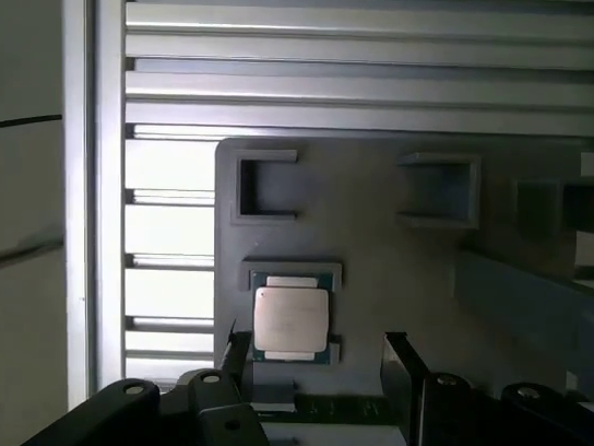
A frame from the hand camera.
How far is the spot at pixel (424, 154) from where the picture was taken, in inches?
8.6 inches.
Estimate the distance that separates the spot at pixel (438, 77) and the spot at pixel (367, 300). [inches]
Approximately 5.5 inches.
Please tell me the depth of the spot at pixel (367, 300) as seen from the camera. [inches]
Estimated at 10.3 inches.
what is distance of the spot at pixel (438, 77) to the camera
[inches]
The depth is 10.1 inches.
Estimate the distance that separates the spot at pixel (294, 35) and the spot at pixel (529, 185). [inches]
~6.3 inches
